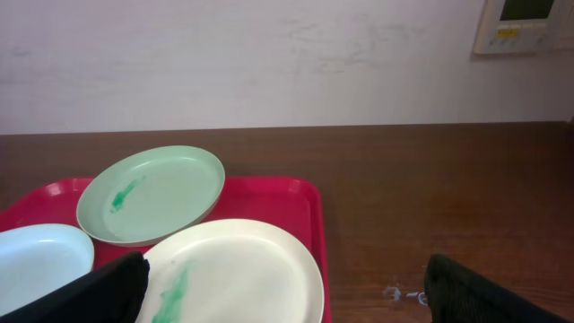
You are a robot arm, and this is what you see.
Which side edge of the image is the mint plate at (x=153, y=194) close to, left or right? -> left
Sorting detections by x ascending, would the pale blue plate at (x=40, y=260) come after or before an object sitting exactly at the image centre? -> before
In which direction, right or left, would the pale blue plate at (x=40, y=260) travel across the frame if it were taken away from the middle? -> left
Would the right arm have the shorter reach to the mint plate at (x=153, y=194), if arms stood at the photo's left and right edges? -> no
